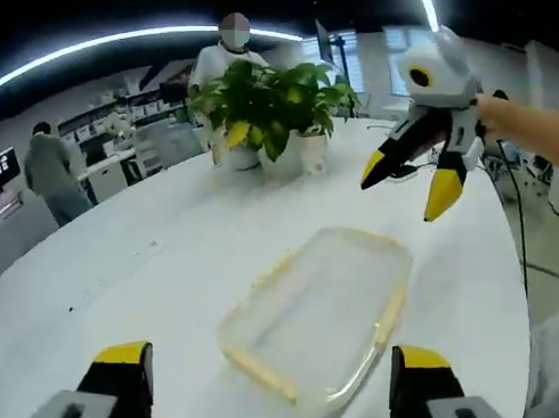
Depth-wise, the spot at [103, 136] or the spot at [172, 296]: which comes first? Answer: The spot at [172, 296].
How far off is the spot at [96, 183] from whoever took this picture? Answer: 2108 millimeters.
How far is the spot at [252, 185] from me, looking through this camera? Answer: 619 millimeters.
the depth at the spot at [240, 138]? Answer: 488 millimeters.
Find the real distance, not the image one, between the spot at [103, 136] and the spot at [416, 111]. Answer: 5563 millimeters.
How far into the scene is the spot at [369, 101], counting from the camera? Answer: 4005 millimeters.
